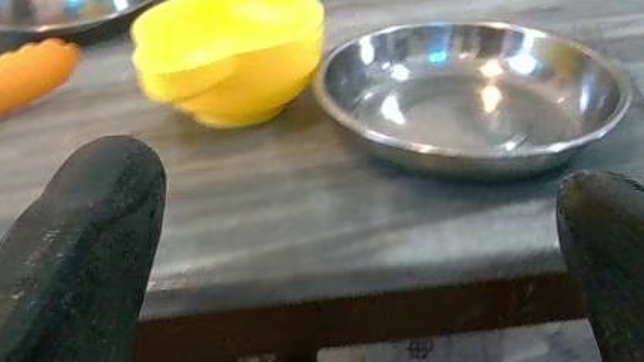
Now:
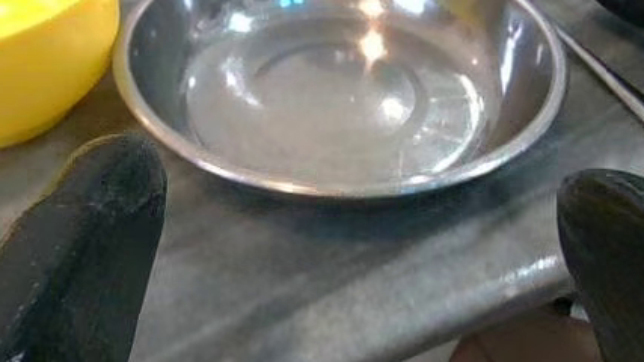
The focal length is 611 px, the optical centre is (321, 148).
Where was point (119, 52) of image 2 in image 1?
[317, 75]
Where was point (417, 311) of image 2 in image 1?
[486, 242]
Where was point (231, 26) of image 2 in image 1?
[395, 73]
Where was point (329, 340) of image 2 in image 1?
[423, 246]
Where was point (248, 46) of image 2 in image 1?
[403, 85]
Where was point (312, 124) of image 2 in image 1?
[439, 135]
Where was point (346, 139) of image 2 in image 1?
[461, 145]
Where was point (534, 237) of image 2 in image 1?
hidden
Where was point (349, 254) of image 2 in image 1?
[447, 206]
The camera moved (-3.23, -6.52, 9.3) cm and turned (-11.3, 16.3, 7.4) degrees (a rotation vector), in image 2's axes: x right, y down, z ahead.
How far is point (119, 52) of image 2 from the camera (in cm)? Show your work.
Same point in image 1: (317, 75)
Lens distortion: small
With the camera's turn undone = (317, 75) rotated by (11.3, -16.3, -7.4) degrees = (115, -46)
Disparity in y = -46 − 52 = -98 px
Pixels from centre = -46 − 148 = -194 px
Depth = (focal length × move down − pixels from centre × move ahead) ÷ disparity = (611 × (-6.52) − (-194) × 9.3) ÷ (-98) = (-3983.72 − (-1804.2)) ÷ (-98) = -2179.52 ÷ (-98) = 22.2 cm
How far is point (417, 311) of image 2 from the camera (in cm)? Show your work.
Same point in image 1: (486, 242)
Lens distortion: small
With the camera's turn undone = (486, 242) rotated by (11.3, -16.3, -7.4) degrees = (310, 109)
Disparity in y = 109 − 311 = -202 px
Pixels from centre = 109 − 148 = -39 px
Depth = (focal length × move down − pixels from centre × move ahead) ÷ disparity = (611 × (-6.52) − (-39) × 9.3) ÷ (-202) = (-3983.72 − (-362.7)) ÷ (-202) = -3621.02 ÷ (-202) = 17.9 cm
